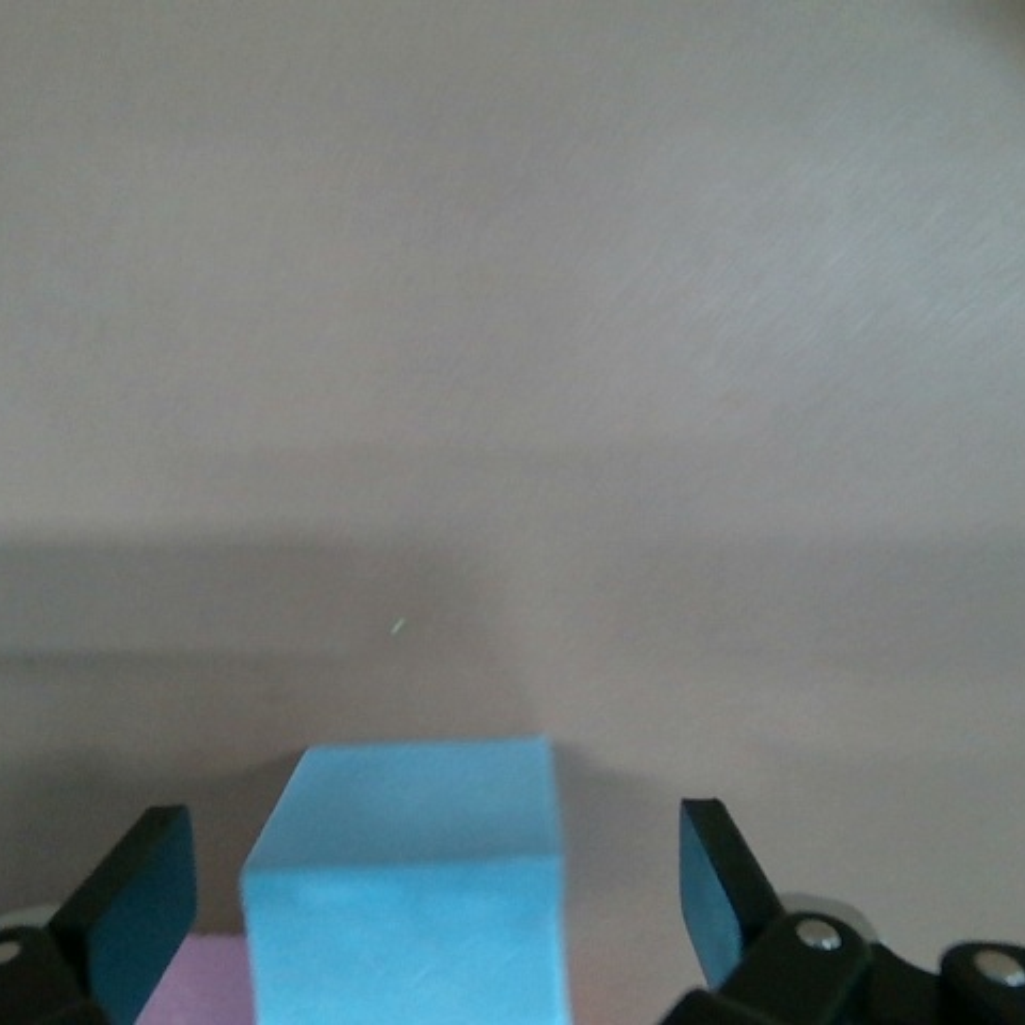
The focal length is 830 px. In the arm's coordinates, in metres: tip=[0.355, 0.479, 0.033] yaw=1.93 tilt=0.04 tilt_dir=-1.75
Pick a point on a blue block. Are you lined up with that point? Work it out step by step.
Blue block: pixel (408, 874)
Where the gripper would land: (437, 816)
Error right in the picture ≈ -0.002 m
Error up in the picture ≈ 0.002 m
Picture right, in the arm's axes = (cos(yaw), sin(yaw)) = (cos(1.93), sin(1.93)) = (-0.352, 0.936)
Picture up, in the arm's axes = (-sin(yaw), cos(yaw)) = (-0.936, -0.352)
Move = error right × picture right + error up × picture up = -0.002 × (-0.352, 0.936) + 0.002 × (-0.936, -0.352) = (-0.001, -0.003) m
Target = tip + move = (0.355, 0.479) + (-0.001, -0.003) = (0.354, 0.476) m
Distance to move = √((-0.001)² + (-0.003)²) = 0.003 m
Lined up (within 0.02 m)? 0.003 < 0.02, so yes
